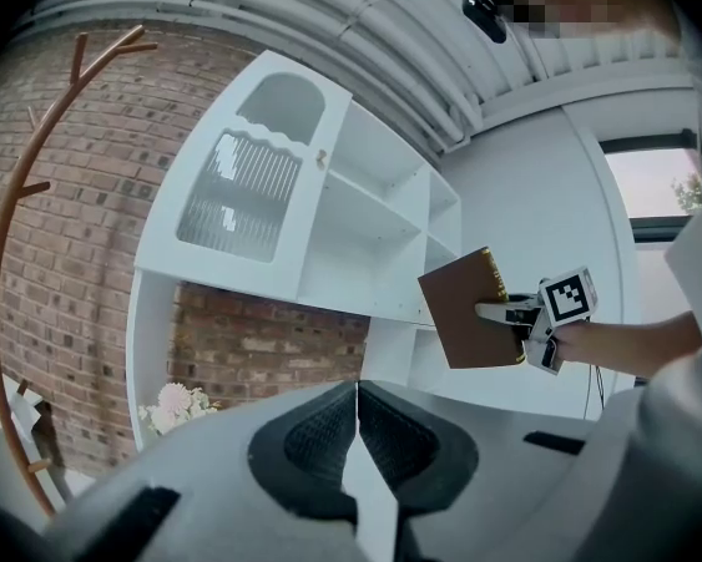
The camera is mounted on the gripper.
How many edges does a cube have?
Twelve edges
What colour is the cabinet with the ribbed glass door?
White
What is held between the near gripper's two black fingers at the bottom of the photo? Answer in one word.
Nothing
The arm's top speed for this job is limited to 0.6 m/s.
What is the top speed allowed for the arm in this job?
The arm's top speed is limited to 0.6 m/s.
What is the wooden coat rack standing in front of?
The wooden coat rack is in front of a brick wall.
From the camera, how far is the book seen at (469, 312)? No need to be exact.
32 centimeters.
